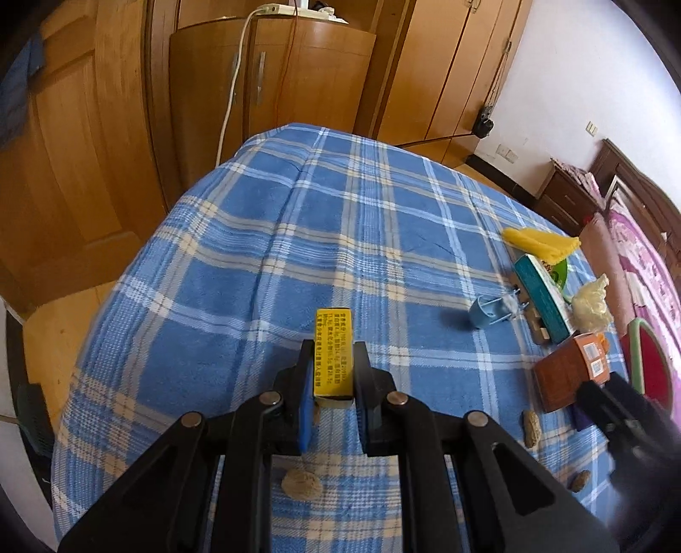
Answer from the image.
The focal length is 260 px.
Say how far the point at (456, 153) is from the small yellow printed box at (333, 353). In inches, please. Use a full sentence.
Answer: Measured point to point, the point at (456, 153) and the small yellow printed box at (333, 353) are 72.6 inches apart.
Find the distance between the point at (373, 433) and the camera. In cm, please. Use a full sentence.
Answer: The depth of the point at (373, 433) is 6.7 centimeters.
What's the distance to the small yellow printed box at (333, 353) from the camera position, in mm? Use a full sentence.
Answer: The camera sees the small yellow printed box at (333, 353) at a depth of 104 millimeters.
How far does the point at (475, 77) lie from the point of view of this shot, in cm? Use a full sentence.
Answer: In camera coordinates, the point at (475, 77) has a depth of 89.7 centimeters.
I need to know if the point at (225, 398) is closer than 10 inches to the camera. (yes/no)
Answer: Yes
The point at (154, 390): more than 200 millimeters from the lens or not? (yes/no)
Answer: No
